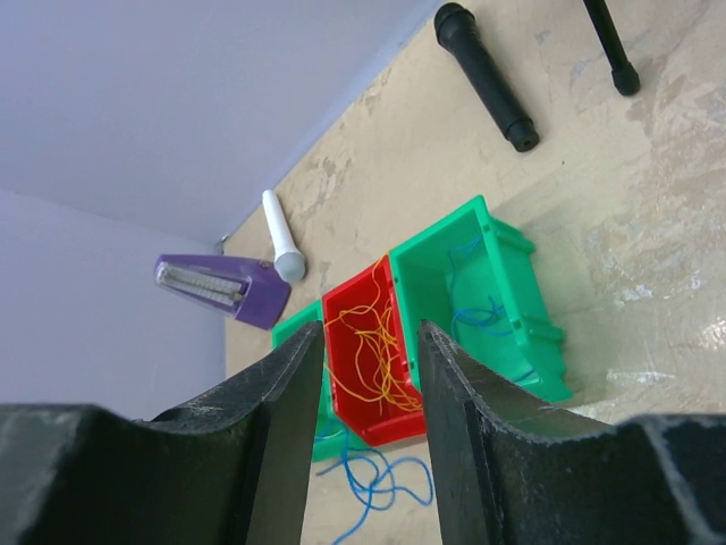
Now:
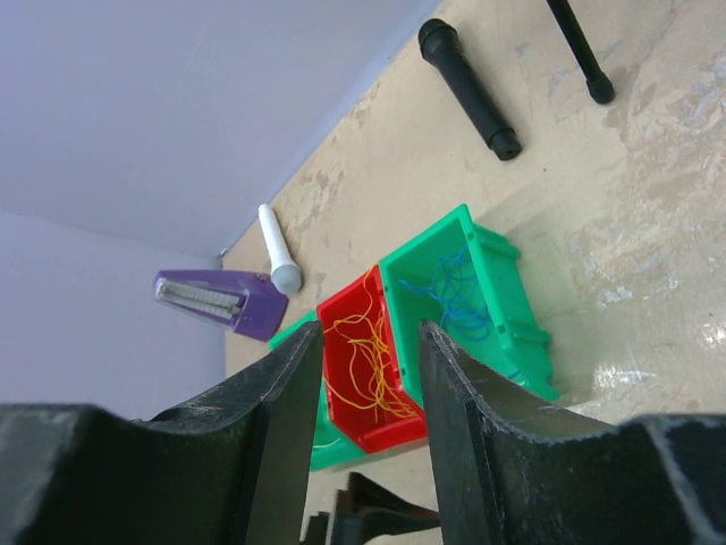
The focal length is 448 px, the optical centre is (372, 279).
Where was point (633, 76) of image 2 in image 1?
[660, 67]
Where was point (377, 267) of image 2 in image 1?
[386, 257]
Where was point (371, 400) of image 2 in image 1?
[376, 393]
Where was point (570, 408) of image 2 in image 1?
[578, 407]
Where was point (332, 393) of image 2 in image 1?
[337, 384]
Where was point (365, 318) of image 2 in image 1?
[372, 309]
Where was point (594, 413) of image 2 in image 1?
[608, 413]
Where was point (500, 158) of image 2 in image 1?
[517, 149]
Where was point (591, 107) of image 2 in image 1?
[614, 98]
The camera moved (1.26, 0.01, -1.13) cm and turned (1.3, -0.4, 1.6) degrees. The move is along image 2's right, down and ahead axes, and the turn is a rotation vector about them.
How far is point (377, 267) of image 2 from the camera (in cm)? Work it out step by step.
Match in image 1: (386, 257)
Lens distortion: small
Corrected for the turn = (386, 257) rotated by (-1.3, 0.4, -1.6) degrees = (389, 267)
Shift in x = 389 - 377 = 12 px
Pixels from centre = 389 - 372 = 17 px
Depth = (focal length * move right - pixels from centre * move ahead) / shift = (448 * 1.26 - 17 * (-1.13)) / 12 = (564.48 - (-19.21)) / 12 = 583.69 / 12 = 48.6 cm
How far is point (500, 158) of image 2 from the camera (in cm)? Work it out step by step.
Match in image 1: (517, 149)
Lens distortion: small
Corrected for the turn = (517, 149) rotated by (-1.3, 0.4, -1.6) degrees = (516, 156)
Shift in x = 516 - 500 = 16 px
Pixels from centre = 516 - 372 = 144 px
Depth = (focal length * move right - pixels from centre * move ahead) / shift = (448 * 1.26 - 144 * (-1.13)) / 16 = (564.48 - (-162.72)) / 16 = 727.2 / 16 = 45.5 cm
